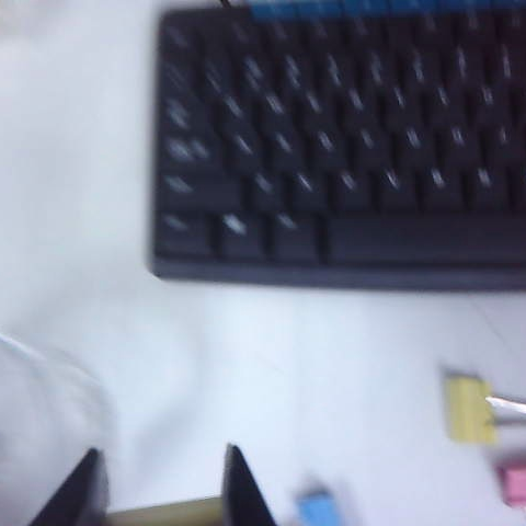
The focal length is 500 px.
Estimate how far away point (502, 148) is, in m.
0.213
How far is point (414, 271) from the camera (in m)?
0.211
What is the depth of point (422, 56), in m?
0.227
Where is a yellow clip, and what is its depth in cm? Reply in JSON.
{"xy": [471, 419], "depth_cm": 20.3}
